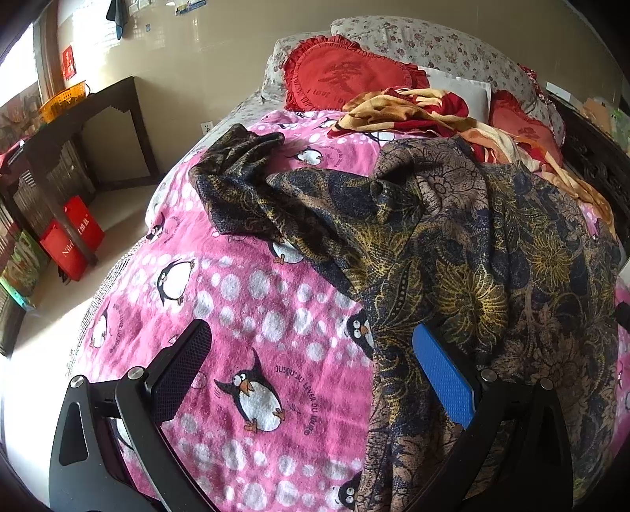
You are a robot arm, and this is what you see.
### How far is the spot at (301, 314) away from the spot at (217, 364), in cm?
~8 centimetres

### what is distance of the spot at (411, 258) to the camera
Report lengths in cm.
It's 19 centimetres away.

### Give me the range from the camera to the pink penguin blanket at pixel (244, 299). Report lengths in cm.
It's roughly 19 centimetres from the lens.

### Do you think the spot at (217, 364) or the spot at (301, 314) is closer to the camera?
The spot at (217, 364), I think.

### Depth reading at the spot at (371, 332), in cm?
It's 17 centimetres away.

